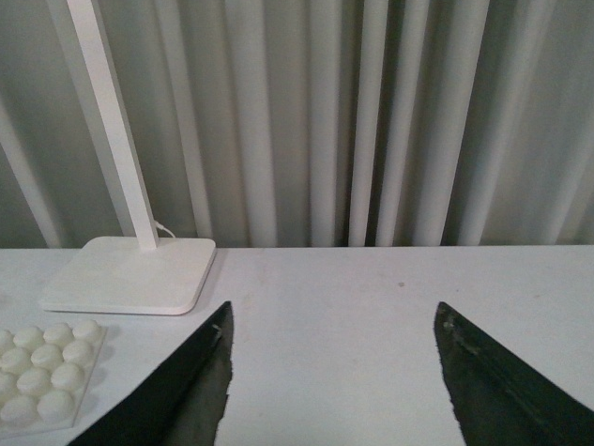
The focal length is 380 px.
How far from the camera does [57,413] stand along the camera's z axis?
34.1cm

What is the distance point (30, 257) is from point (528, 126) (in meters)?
0.806

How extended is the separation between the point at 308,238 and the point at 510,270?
0.328 m

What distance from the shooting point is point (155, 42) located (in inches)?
20.34

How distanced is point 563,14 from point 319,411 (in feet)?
1.885

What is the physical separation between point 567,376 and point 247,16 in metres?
0.557

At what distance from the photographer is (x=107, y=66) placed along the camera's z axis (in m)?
0.425

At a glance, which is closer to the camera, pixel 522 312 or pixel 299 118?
pixel 522 312

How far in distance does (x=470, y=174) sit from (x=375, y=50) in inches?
9.48

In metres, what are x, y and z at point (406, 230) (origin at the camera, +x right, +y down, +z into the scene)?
(0.187, 0.013, 0.636)

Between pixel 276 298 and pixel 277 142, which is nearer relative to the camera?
pixel 276 298

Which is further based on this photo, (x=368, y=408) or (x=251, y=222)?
(x=251, y=222)

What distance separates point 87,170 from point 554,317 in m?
0.715

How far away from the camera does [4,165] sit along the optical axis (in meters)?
0.606

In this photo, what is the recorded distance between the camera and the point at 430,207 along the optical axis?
58.3 cm

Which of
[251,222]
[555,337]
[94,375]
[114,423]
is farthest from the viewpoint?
[251,222]

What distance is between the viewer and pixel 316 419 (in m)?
0.353

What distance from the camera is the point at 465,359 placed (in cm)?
8.3

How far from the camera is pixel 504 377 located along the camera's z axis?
73mm

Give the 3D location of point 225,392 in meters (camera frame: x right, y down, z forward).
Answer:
(-0.017, 0.042, 0.091)

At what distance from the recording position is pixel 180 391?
0.233 feet

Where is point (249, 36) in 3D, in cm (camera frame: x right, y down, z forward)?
(-6.2, -24.2, 48.4)

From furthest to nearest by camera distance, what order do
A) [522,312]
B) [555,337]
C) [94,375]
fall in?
[522,312], [555,337], [94,375]
